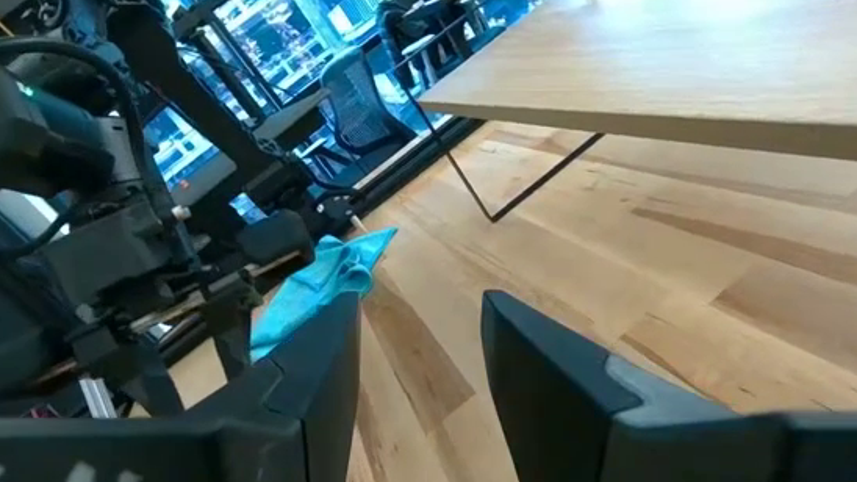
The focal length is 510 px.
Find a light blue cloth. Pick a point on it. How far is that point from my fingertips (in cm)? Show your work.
Where the fingertips would meet: at (427, 312), depth ≈ 10.9 cm
Light blue cloth: at (340, 271), depth ≈ 61.6 cm
Forward = object depth - fingertip depth = 61.6 - 10.9 = 50.7 cm
Right of the fingertips ≈ -5.7 cm
Down from the fingertips ≈ 3.7 cm
Straight-line distance = sqrt(forward^2 + right^2 + down^2) = sqrt(50.7^2 + (-5.7)^2 + 3.7^2) = 51.2 cm
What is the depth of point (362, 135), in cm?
300.0
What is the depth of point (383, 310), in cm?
51.0
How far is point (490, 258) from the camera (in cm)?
46.9
